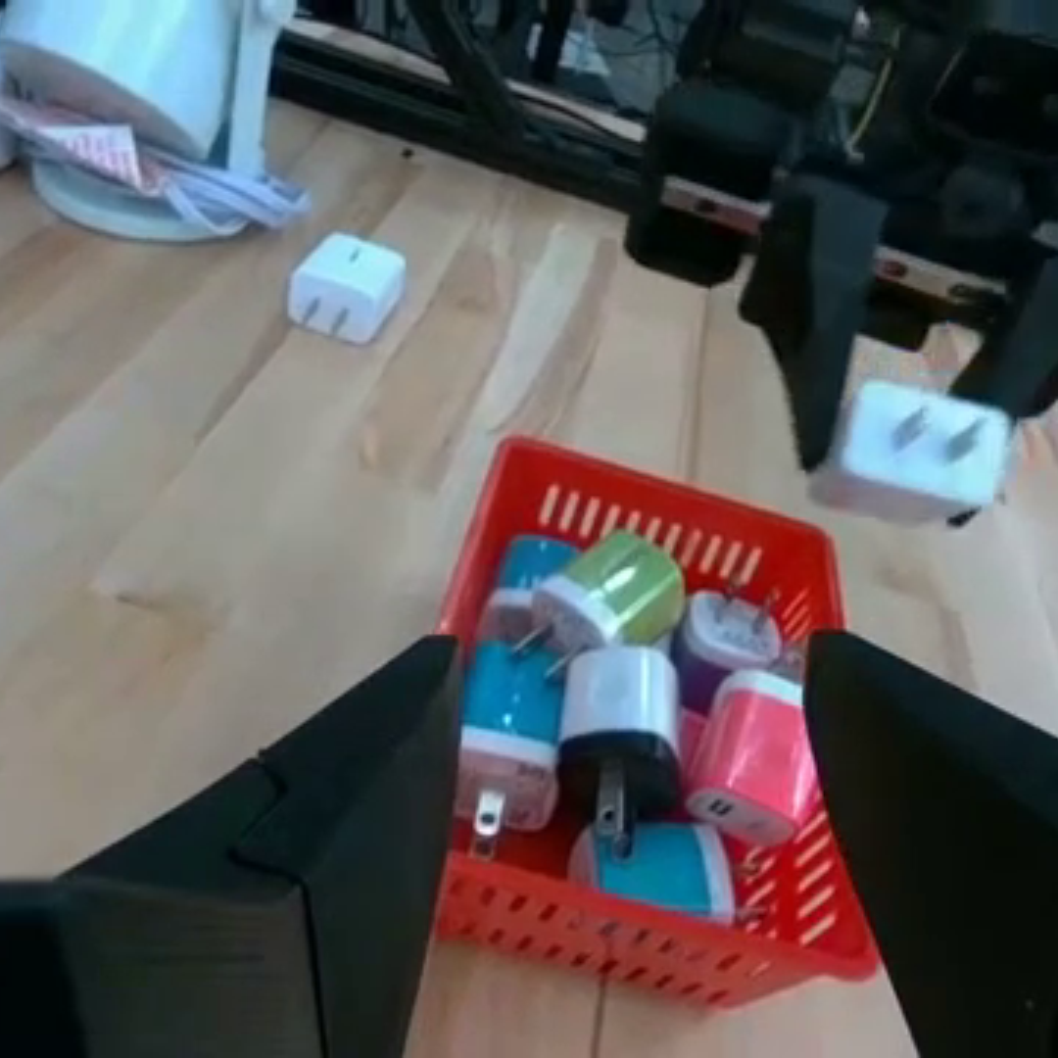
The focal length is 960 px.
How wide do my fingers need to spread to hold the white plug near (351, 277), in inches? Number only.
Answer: 1.8
